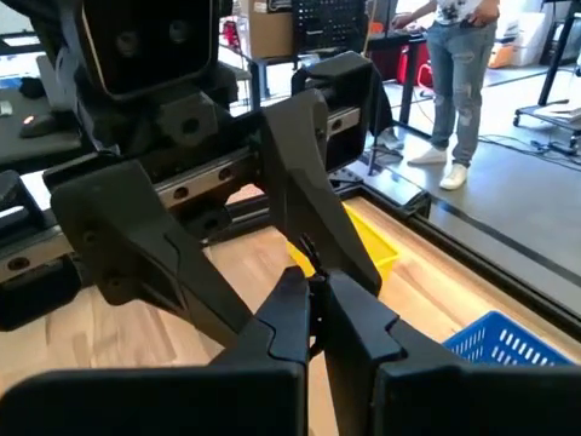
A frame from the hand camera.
Input: Give the depth of the point at (114, 179) relative to the camera. Tell me briefly.
Output: Estimated at 12.4 cm.
Input: closer one? the point at (356, 273) / the point at (298, 125)
Tell me briefly.
Output: Going with the point at (356, 273).
Input: So how far away from us is the point at (193, 228) in this picture? Tell me briefly.
Output: It's about 17.4 cm away.
Input: Report the depth value at the point at (34, 101). Tell me briefly.
Output: Approximately 108.3 cm.
Input: Between the point at (4, 270) and the point at (539, 75), what's closest to the camera? Tell me briefly.
Output: The point at (4, 270), I think.
Input: Straight-line distance, the point at (4, 270) to the point at (539, 75)? Tell me briefly.
Output: ~570.1 cm
